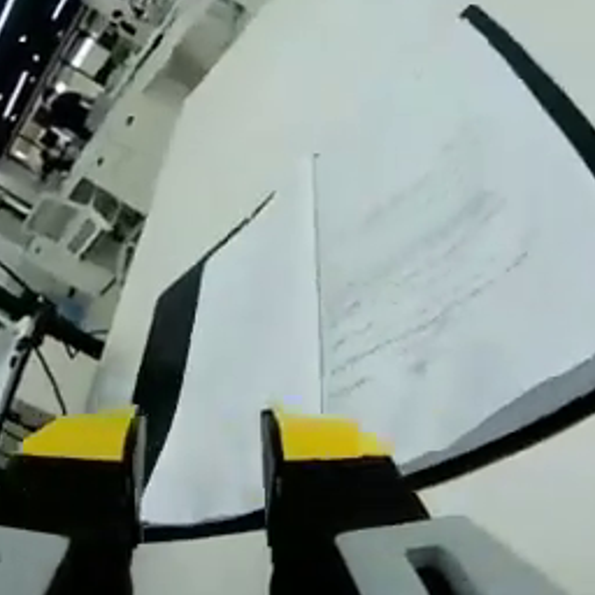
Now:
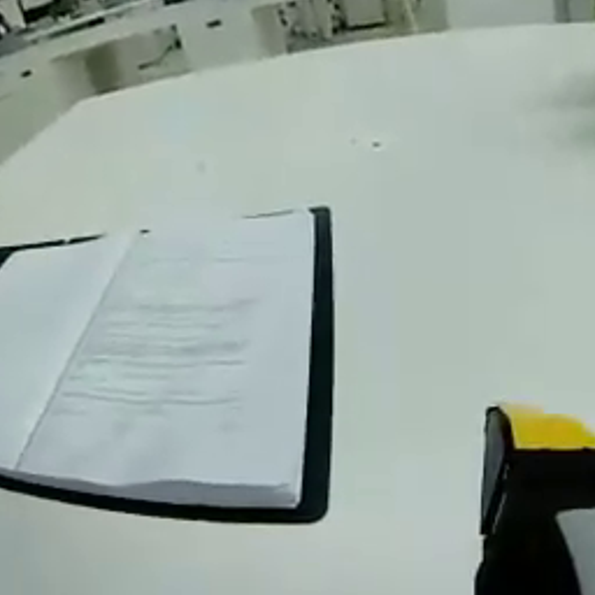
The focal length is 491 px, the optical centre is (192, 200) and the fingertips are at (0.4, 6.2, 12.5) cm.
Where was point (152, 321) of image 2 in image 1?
[380, 230]
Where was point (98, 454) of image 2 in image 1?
[411, 414]
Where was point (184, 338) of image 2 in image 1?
[427, 222]
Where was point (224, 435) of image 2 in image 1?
[541, 300]
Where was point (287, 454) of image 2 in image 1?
out of view
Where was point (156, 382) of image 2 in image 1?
[427, 290]
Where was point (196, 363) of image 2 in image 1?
[457, 241]
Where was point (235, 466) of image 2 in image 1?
[581, 328]
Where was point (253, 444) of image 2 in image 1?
[583, 285]
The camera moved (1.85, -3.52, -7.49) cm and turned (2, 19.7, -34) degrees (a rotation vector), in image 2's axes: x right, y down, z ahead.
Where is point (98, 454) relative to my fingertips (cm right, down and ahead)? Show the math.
Match in image 1: (411, 414)
Lens distortion: too large to triangulate
Depth by eye ≈ 27.8 cm
Right of the camera ≈ -5.9 cm
Down from the camera ≈ 16.1 cm
Offset = (right, down, depth) − fingertips = (-5.9, 16.1, 27.8) − (0.4, 6.2, 12.5) = (-6.3, 9.9, 15.3) cm
Between the fingers? no
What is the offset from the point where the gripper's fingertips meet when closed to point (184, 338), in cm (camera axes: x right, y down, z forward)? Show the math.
Match in image 1: (427, 222)
Lens distortion: too large to triangulate
Depth by eye ≈ 36.1 cm
Right of the camera ≈ -0.6 cm
Down from the camera ≈ 10.4 cm
Offset = (right, down, depth) − fingertips = (-0.6, 10.4, 36.1) − (0.4, 6.2, 12.5) = (-1.0, 4.2, 23.6) cm
Between the fingers? no
